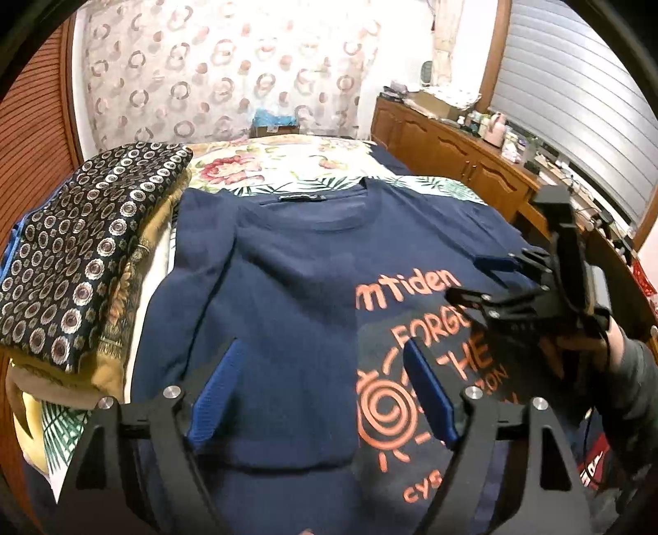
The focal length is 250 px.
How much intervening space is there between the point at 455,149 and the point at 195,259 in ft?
5.145

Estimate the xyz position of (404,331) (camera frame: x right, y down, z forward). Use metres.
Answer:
(0.066, 0.044, 0.196)

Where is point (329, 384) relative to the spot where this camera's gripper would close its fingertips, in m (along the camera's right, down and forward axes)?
(0.005, 0.037, 0.030)

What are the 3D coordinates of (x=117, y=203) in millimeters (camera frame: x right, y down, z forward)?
(-162, -59, 147)

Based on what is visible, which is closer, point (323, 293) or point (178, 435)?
point (178, 435)

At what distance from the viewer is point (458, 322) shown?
203 mm

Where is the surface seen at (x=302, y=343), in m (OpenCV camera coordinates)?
(-0.014, 0.047, 0.178)

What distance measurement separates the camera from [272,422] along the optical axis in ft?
0.456

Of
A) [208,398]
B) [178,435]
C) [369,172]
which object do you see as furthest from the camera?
[369,172]

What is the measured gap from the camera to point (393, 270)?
24.1cm

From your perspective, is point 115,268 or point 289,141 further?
point 289,141

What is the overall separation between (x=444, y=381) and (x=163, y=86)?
199.8 centimetres

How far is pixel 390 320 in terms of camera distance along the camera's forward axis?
20.2 cm

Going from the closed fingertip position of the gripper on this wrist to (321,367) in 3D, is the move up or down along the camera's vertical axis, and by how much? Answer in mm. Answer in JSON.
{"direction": "down", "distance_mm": 27}

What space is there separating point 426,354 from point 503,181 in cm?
137.3

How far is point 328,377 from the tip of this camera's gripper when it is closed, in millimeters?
47

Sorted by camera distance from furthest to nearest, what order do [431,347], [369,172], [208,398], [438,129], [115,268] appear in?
[438,129] > [369,172] > [431,347] > [115,268] > [208,398]

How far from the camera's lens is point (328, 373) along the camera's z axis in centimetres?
16.6

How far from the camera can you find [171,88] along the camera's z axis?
113.0 cm

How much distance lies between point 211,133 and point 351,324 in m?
1.895

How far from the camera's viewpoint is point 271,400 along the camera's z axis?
0.149 meters

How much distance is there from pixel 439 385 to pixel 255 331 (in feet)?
0.436

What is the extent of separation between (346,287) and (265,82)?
1856mm

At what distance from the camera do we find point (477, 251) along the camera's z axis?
29.0cm

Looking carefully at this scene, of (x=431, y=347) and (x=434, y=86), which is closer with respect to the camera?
(x=431, y=347)

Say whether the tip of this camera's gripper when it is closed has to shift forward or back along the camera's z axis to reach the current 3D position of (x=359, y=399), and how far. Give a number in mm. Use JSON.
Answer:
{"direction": "forward", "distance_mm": 26}

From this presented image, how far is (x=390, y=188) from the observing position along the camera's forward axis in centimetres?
33.2
